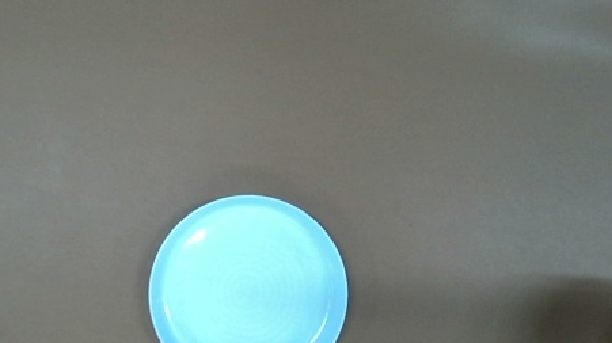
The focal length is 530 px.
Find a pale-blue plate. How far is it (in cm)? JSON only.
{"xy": [249, 296], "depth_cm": 50.5}
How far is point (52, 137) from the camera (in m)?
0.511
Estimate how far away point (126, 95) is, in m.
0.512
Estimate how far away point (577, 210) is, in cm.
51.2
